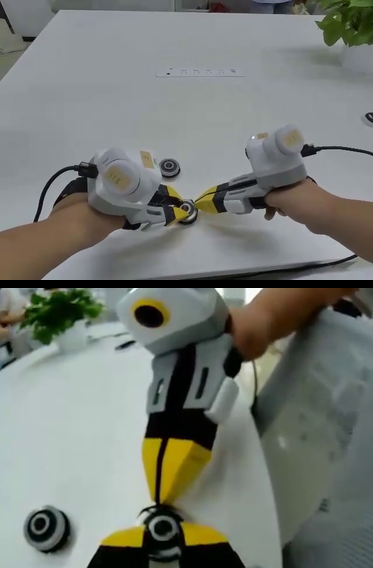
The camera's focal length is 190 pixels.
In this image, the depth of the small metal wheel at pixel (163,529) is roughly 12cm.
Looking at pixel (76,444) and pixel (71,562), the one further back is pixel (76,444).
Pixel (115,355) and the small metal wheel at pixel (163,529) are 53cm apart.
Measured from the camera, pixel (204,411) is 12cm away.
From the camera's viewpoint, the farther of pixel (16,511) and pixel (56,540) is pixel (16,511).
